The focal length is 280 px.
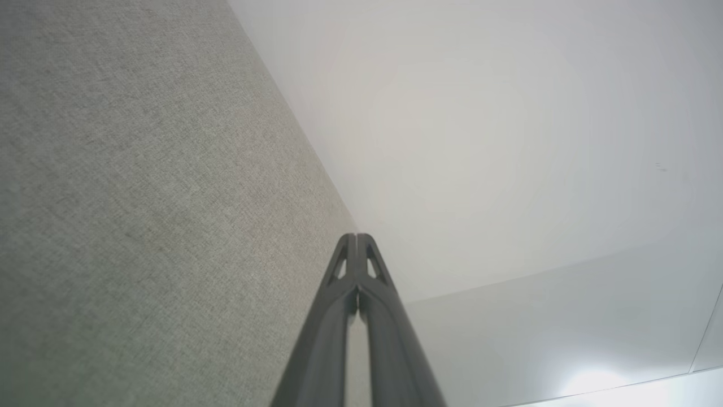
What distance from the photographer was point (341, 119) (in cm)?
57.2

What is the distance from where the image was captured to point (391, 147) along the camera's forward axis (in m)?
0.589

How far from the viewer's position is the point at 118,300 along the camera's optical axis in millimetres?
127

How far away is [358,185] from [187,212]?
19.40 inches

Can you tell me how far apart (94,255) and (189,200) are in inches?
2.51

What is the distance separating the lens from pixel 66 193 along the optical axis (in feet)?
0.402

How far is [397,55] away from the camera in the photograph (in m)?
0.484

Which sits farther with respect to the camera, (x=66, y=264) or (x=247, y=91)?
(x=247, y=91)

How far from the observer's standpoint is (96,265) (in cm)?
12.4

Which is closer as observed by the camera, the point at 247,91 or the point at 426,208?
the point at 247,91

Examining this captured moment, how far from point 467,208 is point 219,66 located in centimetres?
56.0

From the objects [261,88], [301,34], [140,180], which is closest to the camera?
[140,180]

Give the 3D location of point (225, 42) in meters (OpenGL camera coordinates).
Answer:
(-0.150, 0.166, -0.296)

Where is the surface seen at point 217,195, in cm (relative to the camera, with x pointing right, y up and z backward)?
(-10.8, -0.1, -20.5)

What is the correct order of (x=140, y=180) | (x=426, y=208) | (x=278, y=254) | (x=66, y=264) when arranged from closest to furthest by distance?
(x=66, y=264)
(x=140, y=180)
(x=278, y=254)
(x=426, y=208)

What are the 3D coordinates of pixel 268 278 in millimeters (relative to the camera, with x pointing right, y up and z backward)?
(-76, -68, -220)

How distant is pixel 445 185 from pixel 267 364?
514mm

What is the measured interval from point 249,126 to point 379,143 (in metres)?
0.350

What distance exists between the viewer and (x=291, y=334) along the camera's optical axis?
22.1 cm

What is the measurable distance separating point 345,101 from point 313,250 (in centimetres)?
35.2

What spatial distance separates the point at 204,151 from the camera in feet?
0.683

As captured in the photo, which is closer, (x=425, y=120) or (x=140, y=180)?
(x=140, y=180)

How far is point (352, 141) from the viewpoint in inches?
23.46
